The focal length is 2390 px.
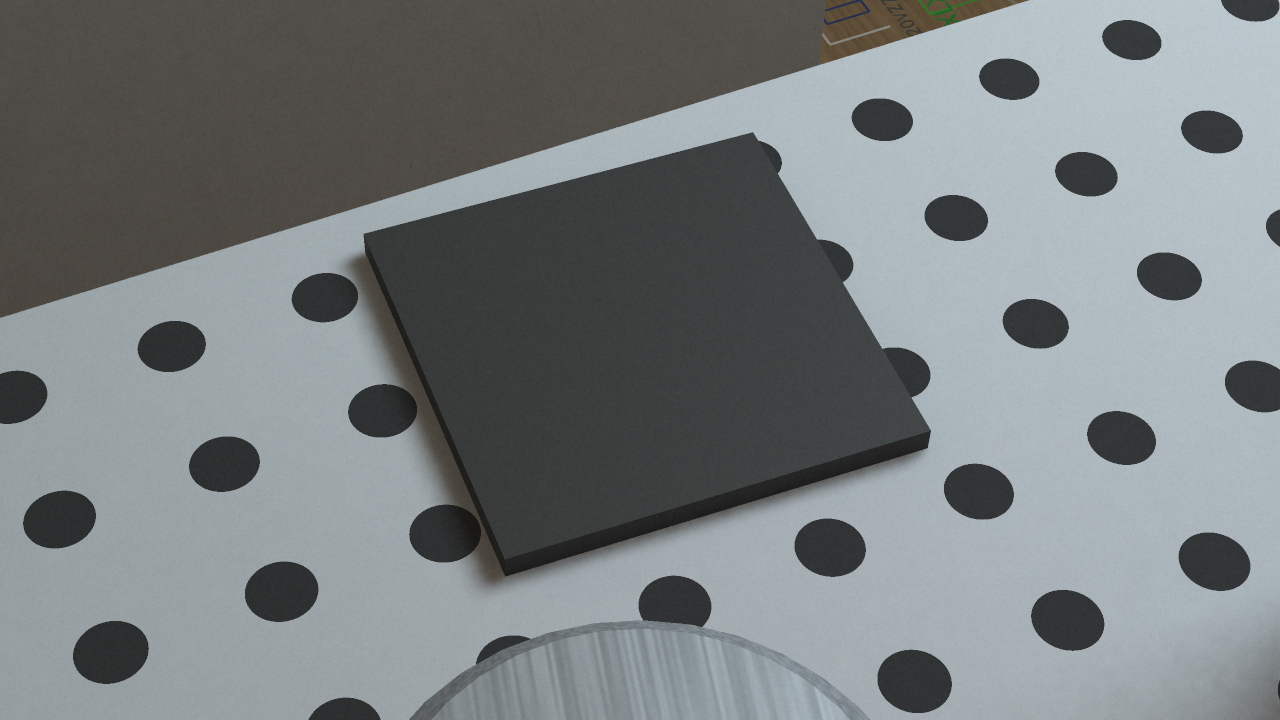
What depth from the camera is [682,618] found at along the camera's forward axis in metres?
0.45

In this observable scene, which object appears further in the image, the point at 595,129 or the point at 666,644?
the point at 595,129

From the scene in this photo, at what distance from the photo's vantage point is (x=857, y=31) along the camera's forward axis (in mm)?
1788

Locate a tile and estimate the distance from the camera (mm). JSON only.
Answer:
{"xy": [638, 350], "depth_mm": 483}

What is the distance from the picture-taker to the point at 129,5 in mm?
717

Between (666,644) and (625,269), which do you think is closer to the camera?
(666,644)

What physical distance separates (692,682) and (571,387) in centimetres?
17.2

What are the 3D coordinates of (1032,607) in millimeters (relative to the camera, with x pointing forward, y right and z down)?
(452, 74, 47)

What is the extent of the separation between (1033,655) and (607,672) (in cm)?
15.6

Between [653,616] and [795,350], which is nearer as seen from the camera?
[653,616]

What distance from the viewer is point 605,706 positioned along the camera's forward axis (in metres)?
0.31

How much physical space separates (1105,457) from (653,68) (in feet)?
1.29

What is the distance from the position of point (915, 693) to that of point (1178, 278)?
0.12 metres

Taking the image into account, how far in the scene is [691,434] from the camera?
469 millimetres

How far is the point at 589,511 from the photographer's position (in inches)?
17.96

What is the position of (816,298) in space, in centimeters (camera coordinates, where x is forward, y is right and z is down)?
(49.3, 3.6, -1.3)

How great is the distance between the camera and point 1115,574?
0.46 meters

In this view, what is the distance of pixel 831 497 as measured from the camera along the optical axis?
467 millimetres
